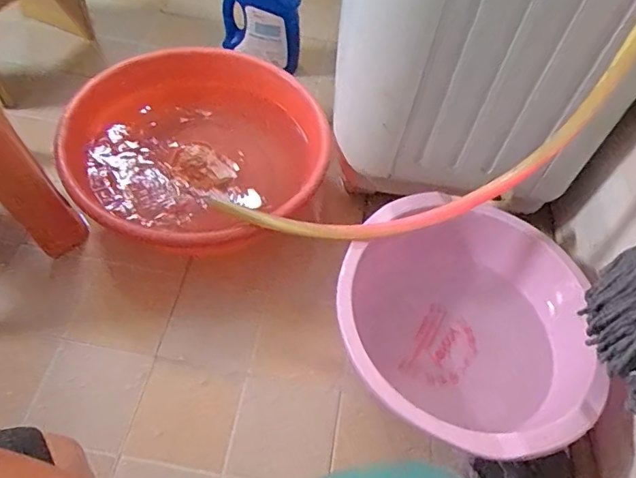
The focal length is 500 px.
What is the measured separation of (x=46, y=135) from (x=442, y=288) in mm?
857

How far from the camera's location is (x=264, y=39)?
1.136 metres

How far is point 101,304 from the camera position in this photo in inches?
34.43

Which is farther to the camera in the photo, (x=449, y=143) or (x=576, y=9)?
(x=449, y=143)

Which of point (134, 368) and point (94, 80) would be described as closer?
point (134, 368)

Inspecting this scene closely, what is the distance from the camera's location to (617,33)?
0.641 metres

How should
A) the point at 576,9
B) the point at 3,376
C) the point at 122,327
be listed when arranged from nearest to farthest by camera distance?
the point at 576,9, the point at 3,376, the point at 122,327

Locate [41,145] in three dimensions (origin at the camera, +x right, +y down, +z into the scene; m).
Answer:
(-0.578, -0.195, 1.056)

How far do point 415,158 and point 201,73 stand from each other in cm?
44.0

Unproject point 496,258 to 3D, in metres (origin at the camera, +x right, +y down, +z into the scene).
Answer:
(0.294, 0.033, 0.834)

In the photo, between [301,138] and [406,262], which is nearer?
[406,262]

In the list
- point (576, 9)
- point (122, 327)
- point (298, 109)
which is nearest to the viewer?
point (576, 9)

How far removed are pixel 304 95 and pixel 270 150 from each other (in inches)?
5.01

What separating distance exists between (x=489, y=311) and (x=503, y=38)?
424 millimetres

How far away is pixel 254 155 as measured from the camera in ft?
3.349

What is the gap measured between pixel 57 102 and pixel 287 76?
0.465 meters

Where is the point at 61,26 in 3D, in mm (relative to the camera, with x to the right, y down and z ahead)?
(-601, -496, 1182)

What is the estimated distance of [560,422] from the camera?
0.626 m

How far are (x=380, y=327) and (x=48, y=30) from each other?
1.020 m

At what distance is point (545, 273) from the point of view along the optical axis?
0.812 meters

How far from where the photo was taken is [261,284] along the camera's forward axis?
3.047 ft

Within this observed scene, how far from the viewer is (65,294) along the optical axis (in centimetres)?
86.3

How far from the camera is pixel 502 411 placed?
78.0 centimetres
